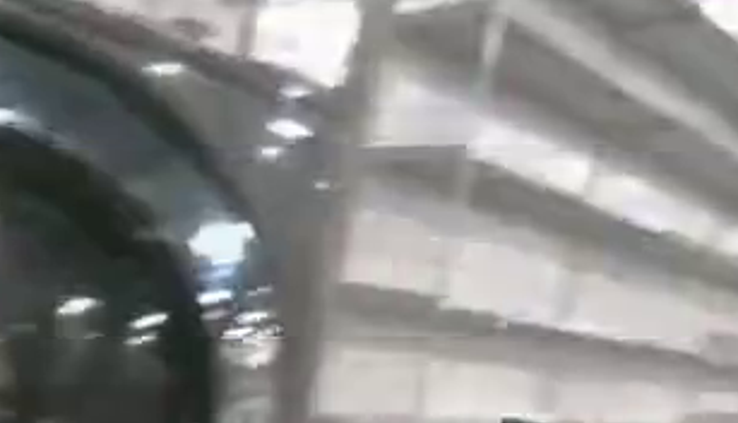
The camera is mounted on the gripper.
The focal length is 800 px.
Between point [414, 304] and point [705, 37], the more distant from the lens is point [705, 37].
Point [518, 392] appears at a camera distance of 251cm.
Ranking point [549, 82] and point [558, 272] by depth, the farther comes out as point [558, 272].
